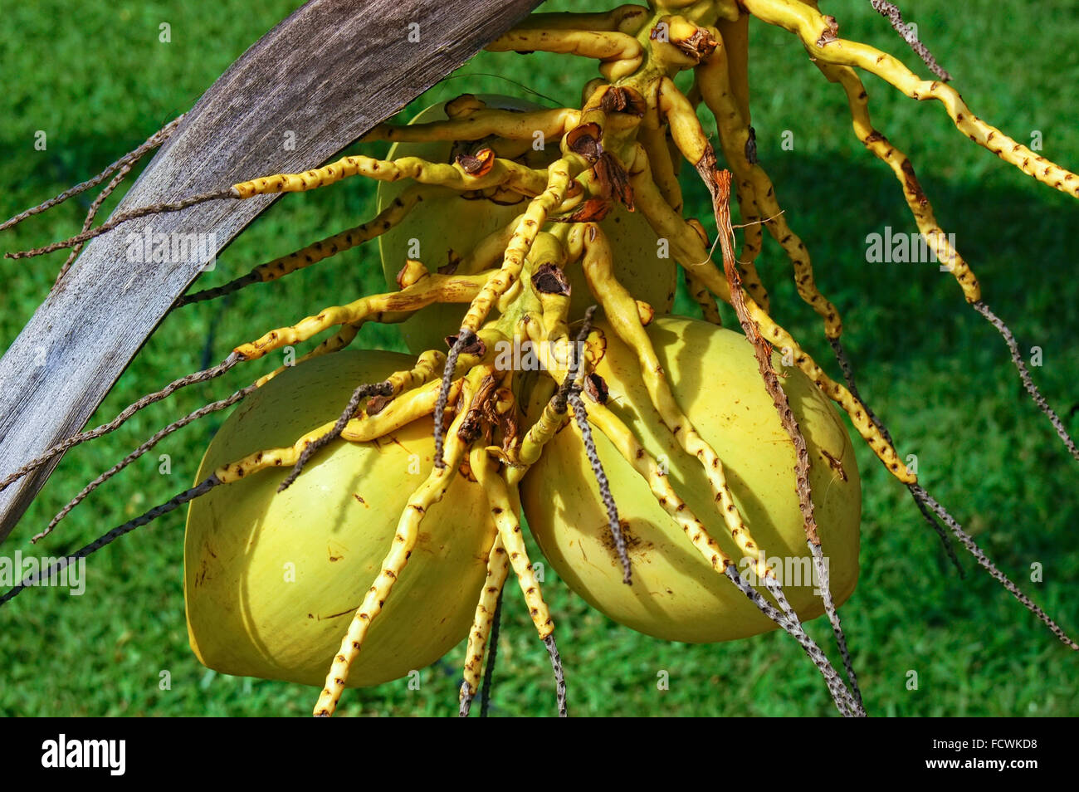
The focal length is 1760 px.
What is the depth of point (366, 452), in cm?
100.7
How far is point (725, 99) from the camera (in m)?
1.025
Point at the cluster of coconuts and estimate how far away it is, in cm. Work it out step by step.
Pixel: (363, 491)
Edges: (184, 545), (842, 427)
Apparent span = sqrt((842 - 184)**2 + (545 - 427)**2) = 668 px
True span ~ 38.8 cm
Depth = focal length * true span / apparent span = 1760 * 38.8 / 668 = 102.2 cm
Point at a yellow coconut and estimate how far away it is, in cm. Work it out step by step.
Pixel: (751, 481)
Edges: (544, 553), (845, 429)
Apparent span = sqrt((845 - 544)**2 + (553 - 429)**2) = 326 px
True span ~ 18.8 cm
Depth = focal length * true span / apparent span = 1760 * 18.8 / 326 = 101.5 cm
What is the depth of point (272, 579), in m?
1.011
